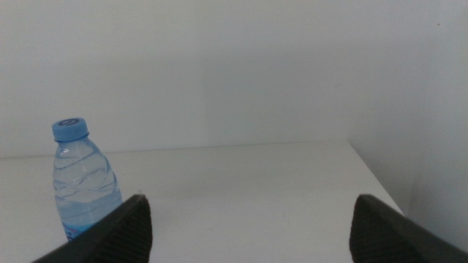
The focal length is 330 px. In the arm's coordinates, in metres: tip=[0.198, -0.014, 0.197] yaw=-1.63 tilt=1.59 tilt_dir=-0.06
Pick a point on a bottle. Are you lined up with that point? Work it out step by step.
Bottle: pixel (88, 196)
Going straight down, the gripper lands: below the picture
Gap right in the picture ≈ -0.162 m
Gap up in the picture ≈ 0.197 m
Picture right, in the arm's axes = (cos(yaw), sin(yaw)) = (cos(-1.63), sin(-1.63)) = (-0.059, -0.998)
Picture up, in the arm's axes = (-sin(yaw), cos(yaw)) = (0.998, -0.059)
Move = gap right × picture right + gap up × picture up = -0.162 × (-0.059, -0.998) + 0.197 × (0.998, -0.059) = (0.206, 0.150) m
Goal = tip + move = (0.198, -0.014) + (0.206, 0.150) = (0.404, 0.136) m
Length of the move = √(0.206² + 0.150²) = 0.255 m
Lined up (within 0.02 m)? 0.255 ≥ 0.02, so no
